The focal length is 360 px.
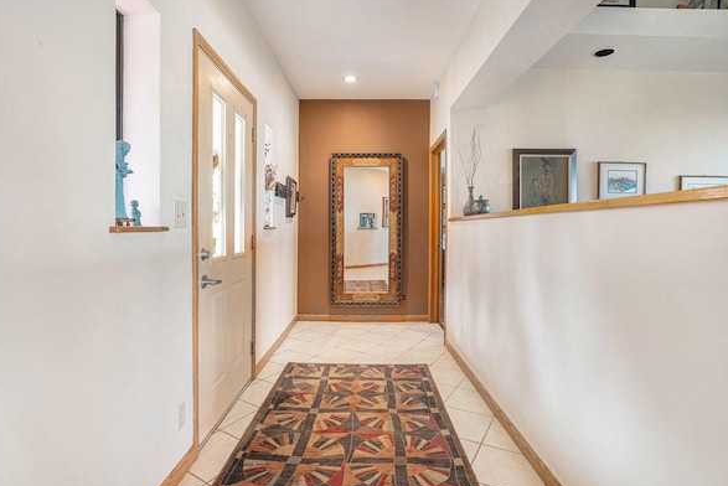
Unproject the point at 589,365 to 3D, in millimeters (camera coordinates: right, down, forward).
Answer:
(820, 443, 1320)

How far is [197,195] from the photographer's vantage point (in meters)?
1.76

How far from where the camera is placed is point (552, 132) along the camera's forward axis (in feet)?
10.6

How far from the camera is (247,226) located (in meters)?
2.55

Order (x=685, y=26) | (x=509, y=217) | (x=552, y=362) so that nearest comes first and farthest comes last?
(x=552, y=362) < (x=509, y=217) < (x=685, y=26)

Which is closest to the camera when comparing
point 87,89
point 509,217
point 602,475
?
point 87,89

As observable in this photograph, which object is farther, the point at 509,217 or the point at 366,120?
the point at 366,120

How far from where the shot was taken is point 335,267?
14.4ft

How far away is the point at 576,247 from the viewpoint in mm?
1412

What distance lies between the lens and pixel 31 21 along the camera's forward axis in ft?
2.81

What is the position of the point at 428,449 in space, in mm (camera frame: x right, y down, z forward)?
(330, 1055, 1854)

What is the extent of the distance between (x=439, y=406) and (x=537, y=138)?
2.43m

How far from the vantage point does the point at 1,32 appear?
79 cm

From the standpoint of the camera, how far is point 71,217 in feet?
3.21

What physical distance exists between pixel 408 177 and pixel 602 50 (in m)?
2.16

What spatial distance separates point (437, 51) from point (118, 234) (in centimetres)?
291

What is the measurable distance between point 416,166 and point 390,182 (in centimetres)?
37

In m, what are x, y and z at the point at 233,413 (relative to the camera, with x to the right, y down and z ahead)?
(-0.79, 1.04, 2.20)

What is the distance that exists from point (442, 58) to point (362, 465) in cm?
321

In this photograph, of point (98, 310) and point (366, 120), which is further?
point (366, 120)

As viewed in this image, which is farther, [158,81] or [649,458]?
[158,81]

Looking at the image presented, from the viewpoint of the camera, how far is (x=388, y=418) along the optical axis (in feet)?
7.10

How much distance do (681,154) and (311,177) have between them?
362 centimetres
